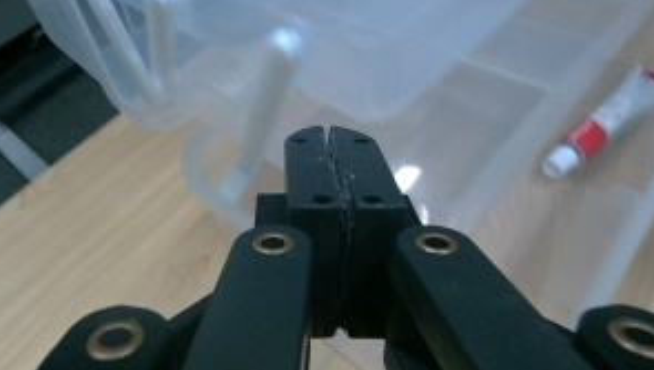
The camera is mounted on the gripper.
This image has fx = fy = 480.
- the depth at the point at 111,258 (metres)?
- The depth is 0.32m.
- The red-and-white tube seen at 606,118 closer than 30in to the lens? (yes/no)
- yes
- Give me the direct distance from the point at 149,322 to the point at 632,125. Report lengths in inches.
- That's roughly 14in.
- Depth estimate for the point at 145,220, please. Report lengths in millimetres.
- Its depth is about 340mm.
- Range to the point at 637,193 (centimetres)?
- It's 31cm away.
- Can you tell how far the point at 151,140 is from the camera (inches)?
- Depth: 16in.
